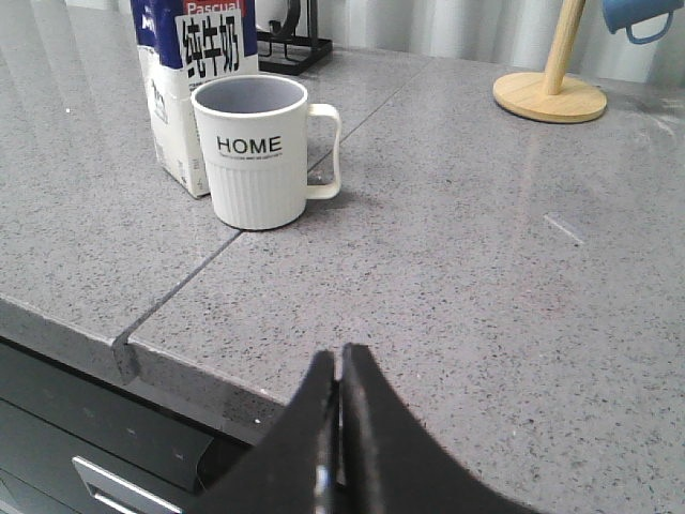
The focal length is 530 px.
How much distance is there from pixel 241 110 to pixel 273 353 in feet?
0.669

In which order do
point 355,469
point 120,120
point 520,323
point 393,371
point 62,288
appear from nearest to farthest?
point 355,469
point 393,371
point 520,323
point 62,288
point 120,120

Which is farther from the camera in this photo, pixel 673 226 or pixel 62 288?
pixel 673 226

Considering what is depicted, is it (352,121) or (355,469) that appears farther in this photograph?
(352,121)

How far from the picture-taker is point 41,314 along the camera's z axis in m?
0.335

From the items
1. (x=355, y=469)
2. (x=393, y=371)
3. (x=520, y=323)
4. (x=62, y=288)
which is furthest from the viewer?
(x=62, y=288)

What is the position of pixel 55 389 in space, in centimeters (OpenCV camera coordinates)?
(-23.7, 12.0, 44.3)

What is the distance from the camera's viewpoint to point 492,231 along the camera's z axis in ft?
1.349

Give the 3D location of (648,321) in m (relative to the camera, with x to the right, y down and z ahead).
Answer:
(0.193, 0.048, 0.332)

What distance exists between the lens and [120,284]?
0.357 m

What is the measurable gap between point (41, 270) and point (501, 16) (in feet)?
2.117

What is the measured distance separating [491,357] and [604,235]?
169 millimetres

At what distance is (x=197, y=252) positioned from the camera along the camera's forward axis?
1.269 feet

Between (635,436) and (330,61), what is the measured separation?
2.041 feet

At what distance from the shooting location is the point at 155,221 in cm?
42.0

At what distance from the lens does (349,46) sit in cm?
81.0

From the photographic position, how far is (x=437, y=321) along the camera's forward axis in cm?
33.0

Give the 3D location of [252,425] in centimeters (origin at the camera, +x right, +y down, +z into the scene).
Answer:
(-5.1, 10.5, 30.8)

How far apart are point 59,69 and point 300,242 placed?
524 mm

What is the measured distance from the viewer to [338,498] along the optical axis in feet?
0.360

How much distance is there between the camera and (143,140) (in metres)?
0.538

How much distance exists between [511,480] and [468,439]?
26 mm

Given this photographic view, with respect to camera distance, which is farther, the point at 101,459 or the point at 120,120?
the point at 120,120
